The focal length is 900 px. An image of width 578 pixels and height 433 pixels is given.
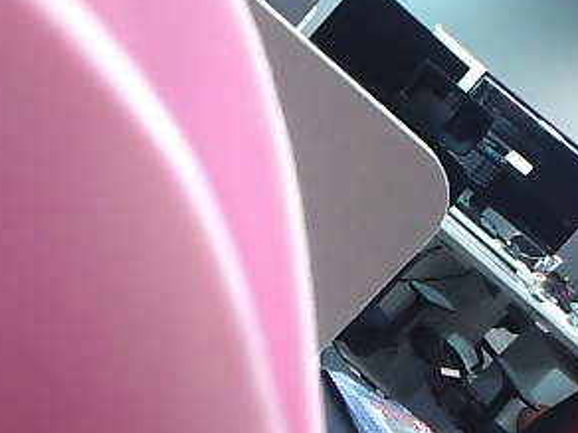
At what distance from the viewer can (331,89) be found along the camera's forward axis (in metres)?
0.480

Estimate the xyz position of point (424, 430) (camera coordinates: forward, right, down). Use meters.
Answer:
(1.149, 0.167, 0.262)

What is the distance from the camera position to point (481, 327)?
11.933 ft

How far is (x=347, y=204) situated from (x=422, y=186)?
0.043m

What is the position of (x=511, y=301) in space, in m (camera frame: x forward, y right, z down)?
(3.606, 0.872, 0.330)

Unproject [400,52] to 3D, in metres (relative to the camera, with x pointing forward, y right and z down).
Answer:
(3.314, 0.417, -0.610)

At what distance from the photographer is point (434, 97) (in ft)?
8.475

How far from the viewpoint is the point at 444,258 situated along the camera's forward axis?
362.0cm

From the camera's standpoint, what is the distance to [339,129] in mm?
486

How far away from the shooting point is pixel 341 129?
1.596 ft

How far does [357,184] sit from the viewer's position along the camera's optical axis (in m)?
0.496

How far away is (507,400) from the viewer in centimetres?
281.3

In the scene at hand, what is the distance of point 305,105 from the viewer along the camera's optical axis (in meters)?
0.481

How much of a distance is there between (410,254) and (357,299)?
0.130ft
